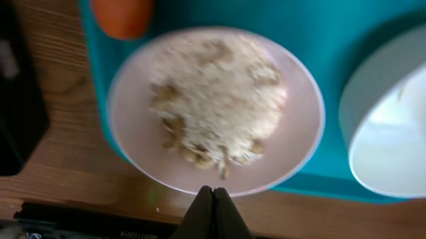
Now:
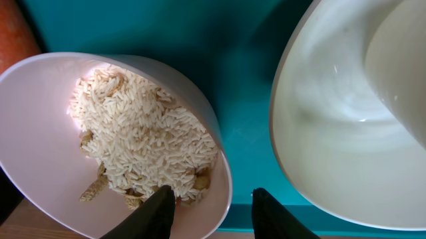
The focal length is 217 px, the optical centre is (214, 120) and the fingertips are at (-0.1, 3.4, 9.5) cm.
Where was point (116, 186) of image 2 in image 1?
[188, 141]
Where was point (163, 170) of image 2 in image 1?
[235, 134]
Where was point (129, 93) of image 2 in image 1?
[231, 65]
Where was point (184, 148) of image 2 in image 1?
[257, 120]
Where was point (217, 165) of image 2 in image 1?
[274, 136]
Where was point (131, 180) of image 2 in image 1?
[206, 138]
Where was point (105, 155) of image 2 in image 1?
[191, 113]
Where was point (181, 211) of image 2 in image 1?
[232, 167]
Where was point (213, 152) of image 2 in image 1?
[274, 126]
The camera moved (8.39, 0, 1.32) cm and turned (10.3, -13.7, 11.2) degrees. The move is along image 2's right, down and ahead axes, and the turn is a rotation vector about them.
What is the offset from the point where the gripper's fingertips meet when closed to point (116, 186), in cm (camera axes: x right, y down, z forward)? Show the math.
Same point in image 1: (188, 141)
Lens distortion: small
Corrected for the turn = (188, 141) rotated by (-10.3, 13.7, -11.2) degrees = (249, 181)
Disparity in x = 249 - 116 = 133 px
Pixels from centre = 249 - 214 = 35 px
Depth = (focal length · move right - pixels from centre · move ahead) / disparity = (217 · 8.39 - 35 · 1.32) / 133 = (1820.63 - 46.2) / 133 = 1774.43 / 133 = 13.3 cm
Right of the camera = (x - centre x) · depth / focal length = (116 - 214) · 13.3 / 217 = -6.0 cm
Down from the camera = (y - centre y) · depth / focal length = (186 - 120) · 13.3 / 217 = 4.0 cm
Offset = (right, down, depth) - fingertips = (-6.0, 4.0, 13.3) - (-0.1, 3.4, 9.5) = (-5.9, 0.6, 3.8) cm
Would the fingertips close on that exact spot? no
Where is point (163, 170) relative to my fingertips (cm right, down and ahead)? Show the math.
Same point in image 1: (235, 134)
Lens distortion: small
Corrected for the turn = (235, 134) rotated by (-10.3, 13.7, -11.2) degrees = (297, 166)
Disparity in x = 297 - 163 = 134 px
Pixels from centre = 297 - 214 = 83 px
Depth = (focal length · move right - pixels from centre · move ahead) / disparity = (217 · 8.39 - 83 · 1.32) / 134 = (1820.63 - 109.56) / 134 = 1711.07 / 134 = 12.8 cm
Right of the camera = (x - centre x) · depth / focal length = (163 - 214) · 12.8 / 217 = -3.0 cm
Down from the camera = (y - centre y) · depth / focal length = (170 - 120) · 12.8 / 217 = 2.9 cm
Offset = (right, down, depth) - fingertips = (-3.0, 2.9, 12.8) - (-0.1, 3.4, 9.5) = (-2.9, -0.5, 3.3) cm
Would the fingertips close on that exact spot? no
